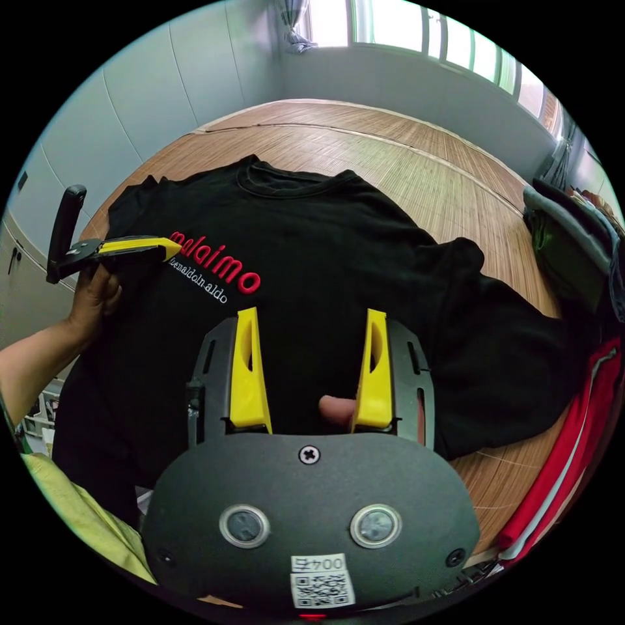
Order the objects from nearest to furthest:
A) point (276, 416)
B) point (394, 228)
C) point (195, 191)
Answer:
point (276, 416) → point (394, 228) → point (195, 191)

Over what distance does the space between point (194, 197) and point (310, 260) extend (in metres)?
0.461

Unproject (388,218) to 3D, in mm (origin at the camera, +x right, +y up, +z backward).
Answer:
(173, 218, -347)

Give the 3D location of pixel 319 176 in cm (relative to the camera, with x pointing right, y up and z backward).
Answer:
(2.6, 38.5, -41.4)

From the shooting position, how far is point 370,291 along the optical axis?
0.288m

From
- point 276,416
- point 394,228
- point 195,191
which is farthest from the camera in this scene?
point 195,191

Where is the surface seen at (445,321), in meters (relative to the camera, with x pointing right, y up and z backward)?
(0.207, -0.005, -0.234)

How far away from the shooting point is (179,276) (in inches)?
12.47

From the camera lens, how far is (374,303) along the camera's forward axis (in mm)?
279

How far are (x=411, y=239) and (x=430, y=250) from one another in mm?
46

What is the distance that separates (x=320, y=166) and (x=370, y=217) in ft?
0.951

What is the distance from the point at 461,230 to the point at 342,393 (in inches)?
19.72

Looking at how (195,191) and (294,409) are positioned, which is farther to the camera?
(195,191)

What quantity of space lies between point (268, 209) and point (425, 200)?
0.431 m

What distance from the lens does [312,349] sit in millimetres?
261

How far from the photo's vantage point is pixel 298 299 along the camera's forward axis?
0.942 feet

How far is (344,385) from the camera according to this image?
23.9 cm

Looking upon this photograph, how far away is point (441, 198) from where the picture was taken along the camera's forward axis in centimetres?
39.8

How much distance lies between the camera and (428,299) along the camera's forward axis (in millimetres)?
262

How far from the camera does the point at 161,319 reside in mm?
282

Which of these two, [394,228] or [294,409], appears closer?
[294,409]

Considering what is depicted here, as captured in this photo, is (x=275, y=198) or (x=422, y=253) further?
(x=275, y=198)

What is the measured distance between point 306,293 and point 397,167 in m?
0.577
